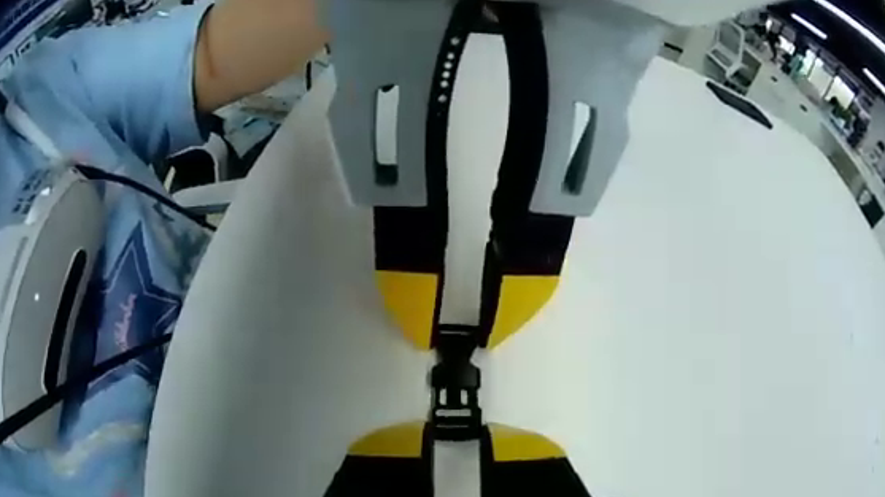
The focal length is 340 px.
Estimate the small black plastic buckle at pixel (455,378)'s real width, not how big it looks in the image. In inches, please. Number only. 0.7
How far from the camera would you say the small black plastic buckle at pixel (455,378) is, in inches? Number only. 5.0
